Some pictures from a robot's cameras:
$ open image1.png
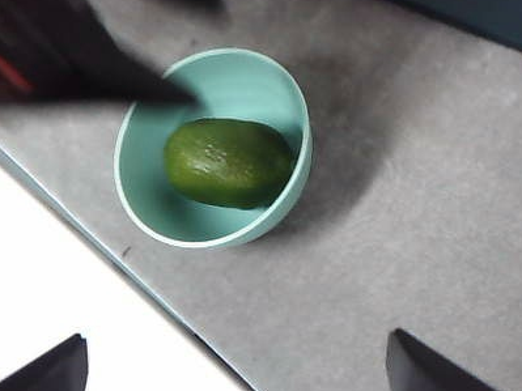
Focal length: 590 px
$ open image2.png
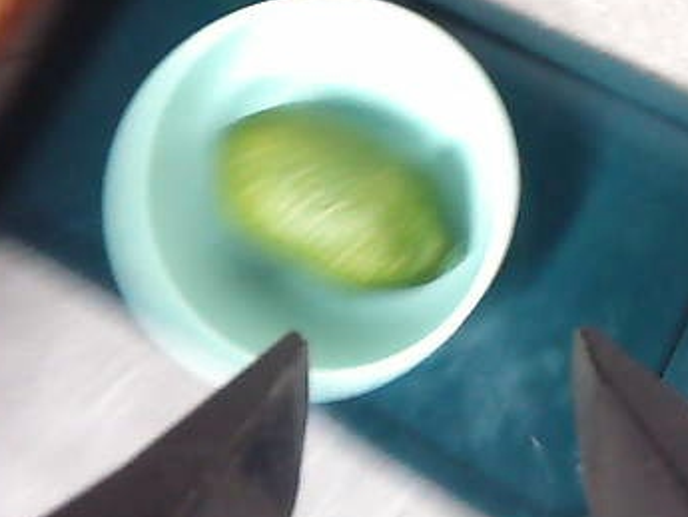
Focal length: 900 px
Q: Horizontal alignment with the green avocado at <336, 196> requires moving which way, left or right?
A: left
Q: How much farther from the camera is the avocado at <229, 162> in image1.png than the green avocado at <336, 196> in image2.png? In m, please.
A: 0.058
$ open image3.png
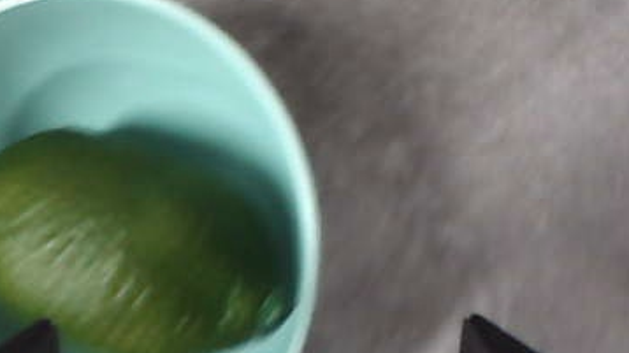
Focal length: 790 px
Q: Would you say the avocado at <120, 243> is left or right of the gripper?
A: left
